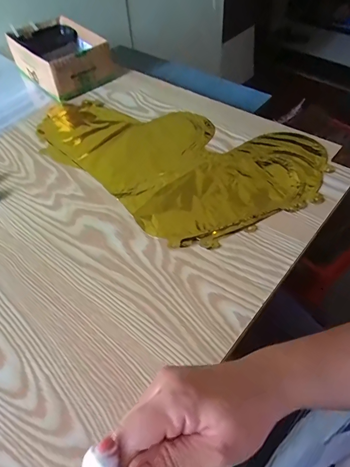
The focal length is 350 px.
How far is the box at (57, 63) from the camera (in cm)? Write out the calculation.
Opposite edges: (24, 73), (103, 37)
Real size: about 17.0 cm
Size in pixels = sqrt((103 - 24)^2 + (73 - 37)^2) = 87 px
Depth = focal length * real size / size in pixels = 350 * 17.0 / 87 = 68.4 cm
